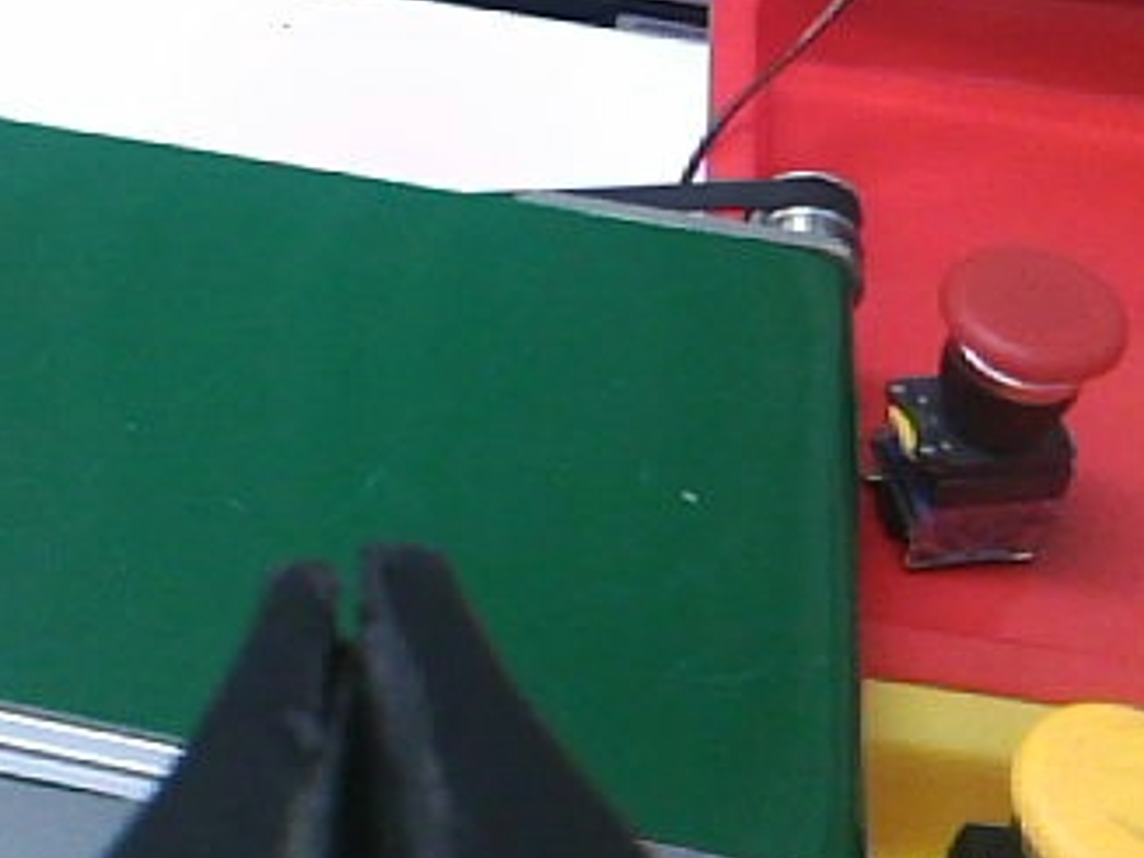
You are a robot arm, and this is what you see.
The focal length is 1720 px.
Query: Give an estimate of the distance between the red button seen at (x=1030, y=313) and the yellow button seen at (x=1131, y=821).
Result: 11.6 cm
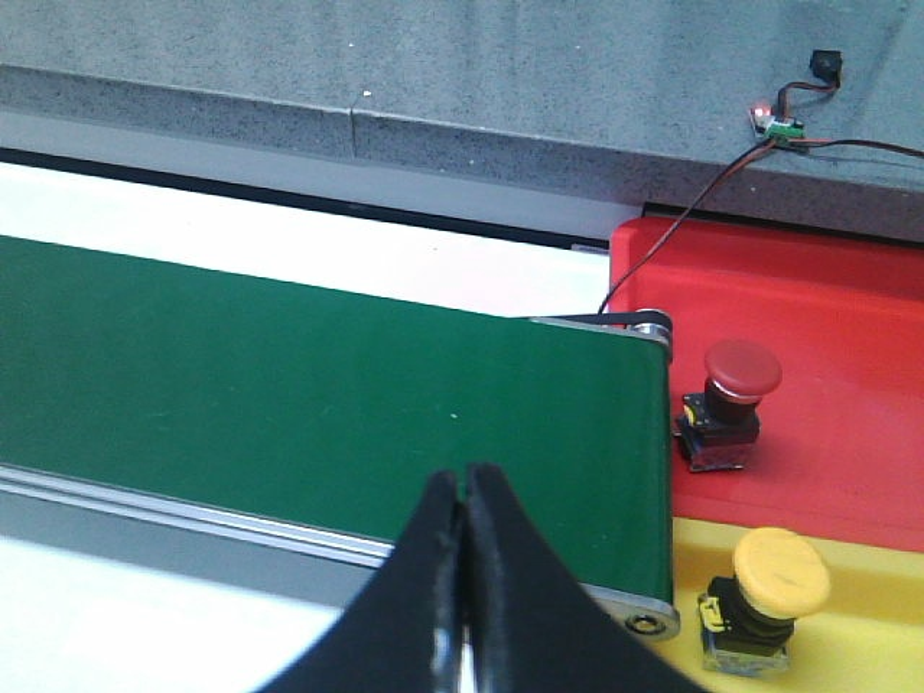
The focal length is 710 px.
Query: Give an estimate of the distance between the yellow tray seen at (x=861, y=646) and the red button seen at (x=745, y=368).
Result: 14.2 cm
